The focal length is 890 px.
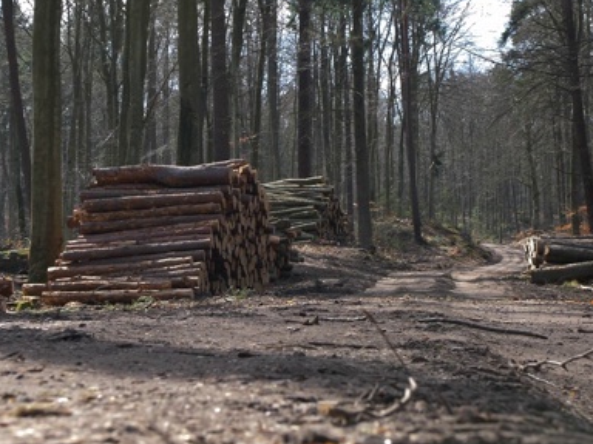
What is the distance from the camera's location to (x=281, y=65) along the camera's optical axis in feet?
147

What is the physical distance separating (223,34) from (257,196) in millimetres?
7678

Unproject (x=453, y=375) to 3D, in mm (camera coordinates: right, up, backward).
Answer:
(792, -776, -4500)

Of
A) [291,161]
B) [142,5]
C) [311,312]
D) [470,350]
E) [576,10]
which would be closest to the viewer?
[470,350]

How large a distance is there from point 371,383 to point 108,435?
1481 millimetres

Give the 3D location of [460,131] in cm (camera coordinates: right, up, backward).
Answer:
(1330, 731, -7195)

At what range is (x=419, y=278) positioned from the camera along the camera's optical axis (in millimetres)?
17716

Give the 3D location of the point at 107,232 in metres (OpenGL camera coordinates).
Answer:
(-2.64, -0.14, -12.47)

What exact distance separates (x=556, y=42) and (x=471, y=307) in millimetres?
22174

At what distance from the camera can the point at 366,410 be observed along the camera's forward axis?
3.22 meters

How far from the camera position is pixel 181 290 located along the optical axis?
10.6 m

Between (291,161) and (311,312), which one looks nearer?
(311,312)

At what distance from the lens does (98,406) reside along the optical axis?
10.9 feet

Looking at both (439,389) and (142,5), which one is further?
(142,5)

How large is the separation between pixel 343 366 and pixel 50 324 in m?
3.38

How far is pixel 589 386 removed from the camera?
5.62 metres

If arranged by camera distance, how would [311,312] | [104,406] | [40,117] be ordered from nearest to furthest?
[104,406] → [311,312] → [40,117]

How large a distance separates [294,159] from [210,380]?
47.3 meters

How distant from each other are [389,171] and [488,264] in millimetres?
20470

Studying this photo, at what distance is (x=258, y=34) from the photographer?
34.8 m

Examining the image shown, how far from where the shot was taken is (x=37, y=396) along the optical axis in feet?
11.6

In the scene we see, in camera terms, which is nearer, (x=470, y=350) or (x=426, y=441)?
(x=426, y=441)

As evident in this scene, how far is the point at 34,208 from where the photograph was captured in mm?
13392
